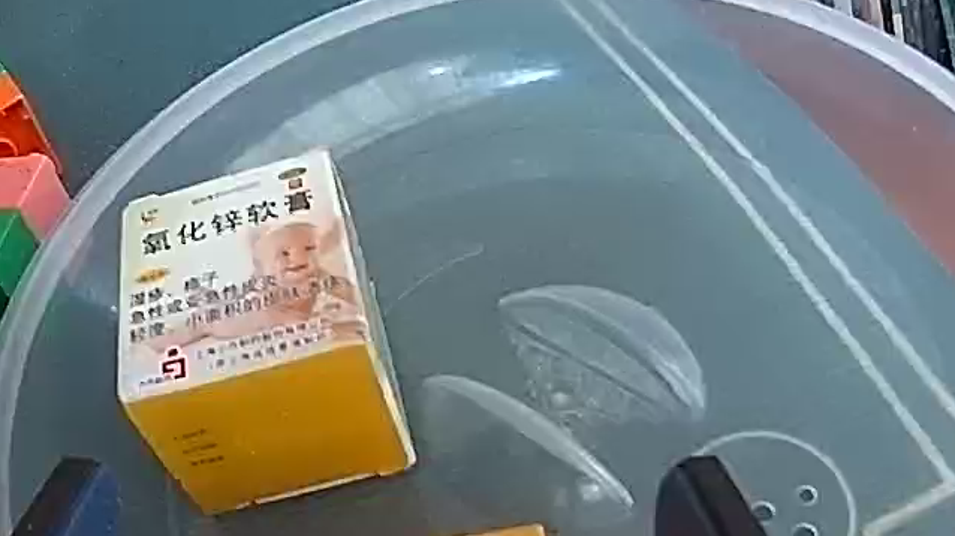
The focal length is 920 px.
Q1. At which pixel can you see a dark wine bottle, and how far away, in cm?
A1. I don't see any dark wine bottle in this image.

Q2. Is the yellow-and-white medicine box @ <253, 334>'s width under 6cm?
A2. Yes.

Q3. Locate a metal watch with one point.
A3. There isn't a metal watch in this view.

